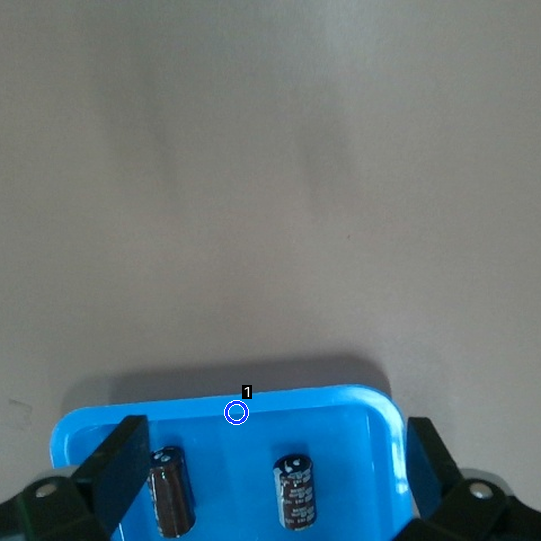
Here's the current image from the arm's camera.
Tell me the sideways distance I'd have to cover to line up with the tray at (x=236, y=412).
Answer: 40 millimeters to the left.
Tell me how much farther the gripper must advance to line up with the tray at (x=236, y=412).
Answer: 143 millimeters.
